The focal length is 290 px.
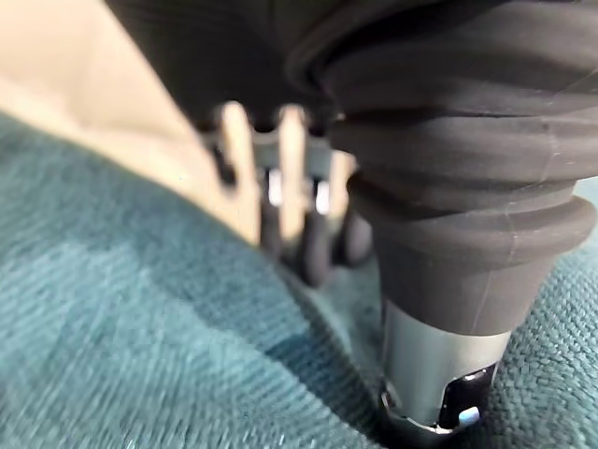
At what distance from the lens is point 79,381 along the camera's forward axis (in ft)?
0.21

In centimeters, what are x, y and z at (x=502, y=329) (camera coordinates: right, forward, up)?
(4.0, 6.0, -1.8)

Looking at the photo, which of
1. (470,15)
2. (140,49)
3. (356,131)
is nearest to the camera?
(470,15)

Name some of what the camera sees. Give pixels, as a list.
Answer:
- teal cloth (140,317)

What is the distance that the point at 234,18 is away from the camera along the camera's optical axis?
0.283ft

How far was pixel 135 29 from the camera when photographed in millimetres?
95

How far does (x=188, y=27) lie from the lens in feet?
0.30

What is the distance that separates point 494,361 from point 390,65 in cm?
6.4

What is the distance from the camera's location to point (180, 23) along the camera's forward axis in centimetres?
8.9

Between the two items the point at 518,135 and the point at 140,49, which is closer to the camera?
the point at 518,135

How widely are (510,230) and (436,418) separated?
0.151 ft

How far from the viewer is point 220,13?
86 mm

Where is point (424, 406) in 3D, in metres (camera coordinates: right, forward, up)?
(0.028, 0.068, -0.038)

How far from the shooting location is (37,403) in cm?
6.2

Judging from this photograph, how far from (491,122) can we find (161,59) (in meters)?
0.11

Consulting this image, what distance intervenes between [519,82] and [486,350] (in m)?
0.05

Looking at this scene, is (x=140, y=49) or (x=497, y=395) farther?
(x=140, y=49)

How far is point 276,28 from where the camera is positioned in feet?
0.22
